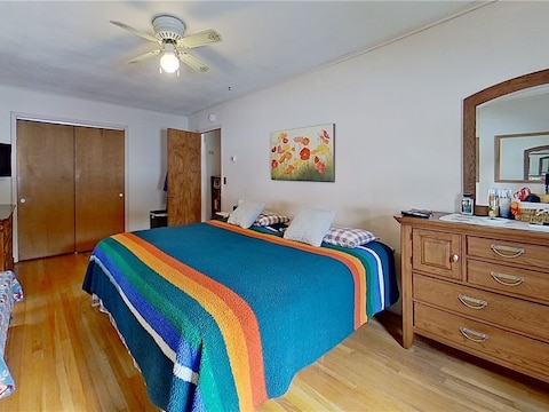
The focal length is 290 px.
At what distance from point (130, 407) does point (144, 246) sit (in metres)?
1.10

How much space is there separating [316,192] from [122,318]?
7.90 feet

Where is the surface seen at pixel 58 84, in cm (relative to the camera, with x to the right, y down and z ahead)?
(-277, -156, 338)

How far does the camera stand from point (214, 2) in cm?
194

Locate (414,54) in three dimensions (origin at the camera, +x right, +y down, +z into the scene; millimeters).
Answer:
(1149, -1274, 2610)

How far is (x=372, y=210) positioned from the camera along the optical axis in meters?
2.96

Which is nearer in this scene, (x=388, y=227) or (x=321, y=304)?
(x=321, y=304)

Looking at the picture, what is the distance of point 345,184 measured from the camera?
10.3 feet

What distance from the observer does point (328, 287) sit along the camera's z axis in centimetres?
184

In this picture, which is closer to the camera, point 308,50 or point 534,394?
point 534,394

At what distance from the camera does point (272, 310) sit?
4.76ft

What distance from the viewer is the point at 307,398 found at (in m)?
1.72

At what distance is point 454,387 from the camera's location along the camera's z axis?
6.27ft

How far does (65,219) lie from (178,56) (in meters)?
3.35

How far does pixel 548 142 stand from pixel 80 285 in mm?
4328

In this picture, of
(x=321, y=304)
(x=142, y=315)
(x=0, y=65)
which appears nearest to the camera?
(x=142, y=315)

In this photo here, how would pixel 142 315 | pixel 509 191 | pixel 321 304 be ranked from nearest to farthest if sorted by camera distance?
pixel 142 315
pixel 321 304
pixel 509 191

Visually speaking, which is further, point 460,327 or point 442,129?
point 442,129

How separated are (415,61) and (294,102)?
4.37 ft

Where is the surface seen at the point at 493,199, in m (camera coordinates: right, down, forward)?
(1.53, -0.04, 2.28)

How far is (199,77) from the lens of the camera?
336 centimetres

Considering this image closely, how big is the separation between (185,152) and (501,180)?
4.00 m

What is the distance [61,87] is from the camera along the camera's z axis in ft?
11.5
